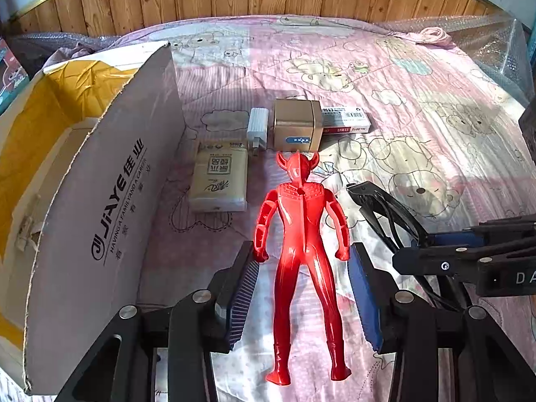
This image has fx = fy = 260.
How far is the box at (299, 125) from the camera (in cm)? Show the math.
Real size: about 5.1 cm
Opposite edges: (274, 124), (322, 126)
Apparent size = sqrt((322 - 274)^2 + (126 - 124)^2) = 48 px
Distance from the camera = focal length * real size / apparent size = 260 * 5.1 / 48 = 27.6 cm
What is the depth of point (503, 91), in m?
0.483
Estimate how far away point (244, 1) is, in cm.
49.7
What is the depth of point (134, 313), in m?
0.063
